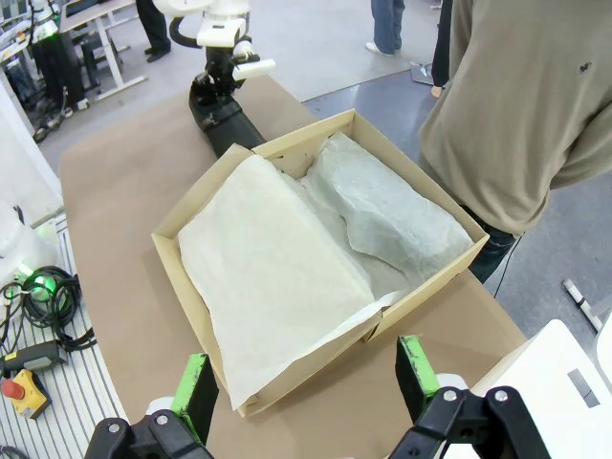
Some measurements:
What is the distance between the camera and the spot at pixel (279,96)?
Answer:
about 779 millimeters
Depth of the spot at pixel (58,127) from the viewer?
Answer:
about 2185 millimeters
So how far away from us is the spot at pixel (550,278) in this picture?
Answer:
about 1277 millimeters
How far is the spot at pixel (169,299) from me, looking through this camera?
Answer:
about 544 millimeters
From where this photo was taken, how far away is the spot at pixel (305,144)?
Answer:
about 538 millimeters
